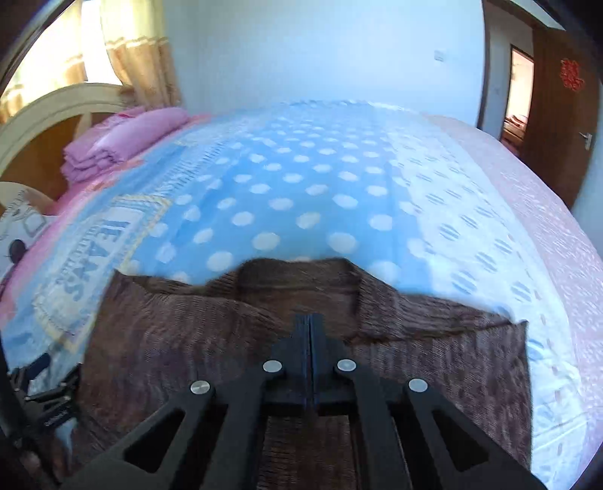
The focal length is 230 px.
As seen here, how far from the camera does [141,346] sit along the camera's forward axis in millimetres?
162

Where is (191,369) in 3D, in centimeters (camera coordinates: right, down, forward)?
(-8.4, 8.3, 14.4)

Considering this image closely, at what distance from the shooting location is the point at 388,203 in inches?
10.96

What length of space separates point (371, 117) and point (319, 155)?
416mm

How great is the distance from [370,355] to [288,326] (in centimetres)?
6.4

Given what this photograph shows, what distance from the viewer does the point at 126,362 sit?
14.7cm

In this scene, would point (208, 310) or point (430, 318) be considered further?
point (208, 310)

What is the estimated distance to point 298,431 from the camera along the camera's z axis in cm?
11.7

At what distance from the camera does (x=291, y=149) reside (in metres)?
0.431

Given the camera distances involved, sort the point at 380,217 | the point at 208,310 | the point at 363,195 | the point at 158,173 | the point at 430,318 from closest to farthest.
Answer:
the point at 430,318, the point at 208,310, the point at 380,217, the point at 363,195, the point at 158,173

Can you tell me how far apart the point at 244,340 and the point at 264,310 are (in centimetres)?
3.2

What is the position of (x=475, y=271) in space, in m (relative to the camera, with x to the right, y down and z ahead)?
(0.181, 0.013, 0.195)

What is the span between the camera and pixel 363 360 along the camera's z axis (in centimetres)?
14.6

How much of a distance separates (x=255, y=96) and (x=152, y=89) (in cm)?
93.4

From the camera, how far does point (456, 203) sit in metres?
0.279

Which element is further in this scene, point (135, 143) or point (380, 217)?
point (135, 143)

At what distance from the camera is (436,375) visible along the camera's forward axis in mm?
129

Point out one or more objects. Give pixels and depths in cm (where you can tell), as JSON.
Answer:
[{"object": "brown striped knit sweater", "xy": [414, 357], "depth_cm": 14.1}, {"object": "open doorway", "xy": [518, 98]}]
